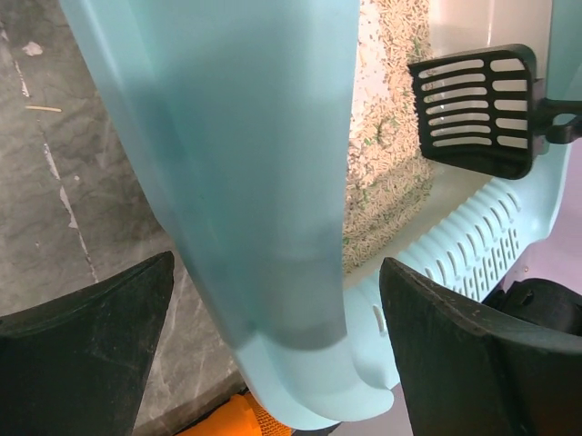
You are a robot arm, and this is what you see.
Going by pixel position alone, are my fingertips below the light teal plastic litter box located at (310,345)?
No
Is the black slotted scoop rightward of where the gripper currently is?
Yes
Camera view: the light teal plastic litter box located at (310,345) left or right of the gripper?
Right
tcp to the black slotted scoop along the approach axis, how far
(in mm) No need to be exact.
175 mm
